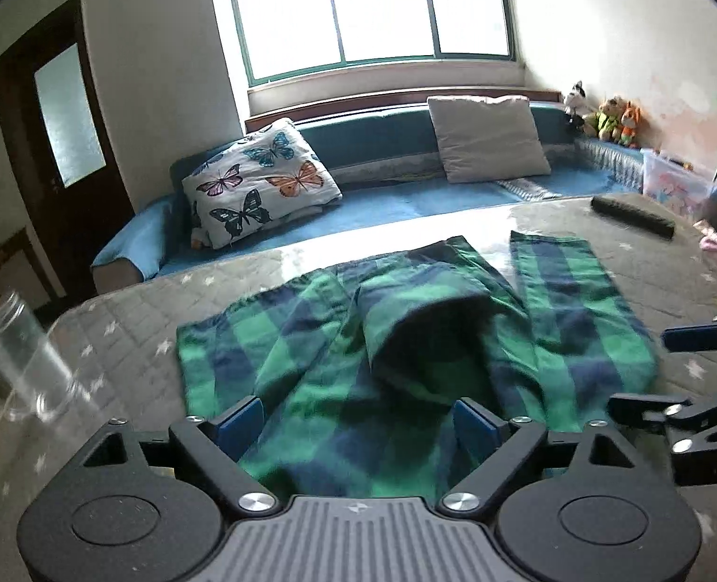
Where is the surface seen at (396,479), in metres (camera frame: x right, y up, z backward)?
(0.022, -0.112, -0.188)

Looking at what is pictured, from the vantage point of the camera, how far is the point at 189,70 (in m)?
1.44

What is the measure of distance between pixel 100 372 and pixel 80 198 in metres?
2.30

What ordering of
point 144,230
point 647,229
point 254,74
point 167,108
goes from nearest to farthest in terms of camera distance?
point 647,229 < point 144,230 < point 167,108 < point 254,74

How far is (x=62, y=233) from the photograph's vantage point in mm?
1836

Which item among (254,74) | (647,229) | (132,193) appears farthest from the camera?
(254,74)

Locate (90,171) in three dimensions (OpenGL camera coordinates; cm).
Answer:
(-190.2, 89.7, -186.2)

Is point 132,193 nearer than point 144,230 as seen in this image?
No

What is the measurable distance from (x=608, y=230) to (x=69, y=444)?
0.74 metres

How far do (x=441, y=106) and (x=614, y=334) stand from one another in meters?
1.66

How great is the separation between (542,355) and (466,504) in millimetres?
225

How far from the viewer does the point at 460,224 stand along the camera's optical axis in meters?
0.48

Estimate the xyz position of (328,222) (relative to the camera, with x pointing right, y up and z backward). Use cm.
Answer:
(-12.4, 28.2, -141.7)

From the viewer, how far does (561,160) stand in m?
1.74

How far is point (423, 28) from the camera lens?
2070mm

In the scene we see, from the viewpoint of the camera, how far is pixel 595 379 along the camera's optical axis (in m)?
0.20

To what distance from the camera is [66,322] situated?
1.483ft

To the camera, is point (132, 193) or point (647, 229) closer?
point (647, 229)

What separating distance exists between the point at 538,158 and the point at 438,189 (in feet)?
2.07

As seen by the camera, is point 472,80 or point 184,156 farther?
point 472,80

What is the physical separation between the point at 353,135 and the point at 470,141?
59.6cm

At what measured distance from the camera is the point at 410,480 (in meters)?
0.19

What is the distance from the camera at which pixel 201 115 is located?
1.60 metres
